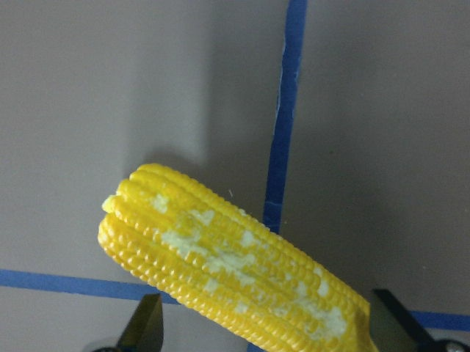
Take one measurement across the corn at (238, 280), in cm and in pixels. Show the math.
Physical span ≈ 4.7 cm
Endpoints: (214, 321), (268, 230)
Span in pixels = sqrt((268 - 214)^2 + (321 - 230)^2) = 106 px
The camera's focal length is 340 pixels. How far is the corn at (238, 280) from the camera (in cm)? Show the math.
Distance = focal length * physical span / span in pixels = 340 * 4.7 / 106 = 15.1 cm
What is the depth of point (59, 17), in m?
0.176
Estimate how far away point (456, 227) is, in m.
0.193
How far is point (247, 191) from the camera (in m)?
0.189
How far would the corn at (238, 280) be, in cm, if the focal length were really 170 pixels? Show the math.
Distance = focal length * physical span / span in pixels = 170 * 4.7 / 106 = 7.5 cm
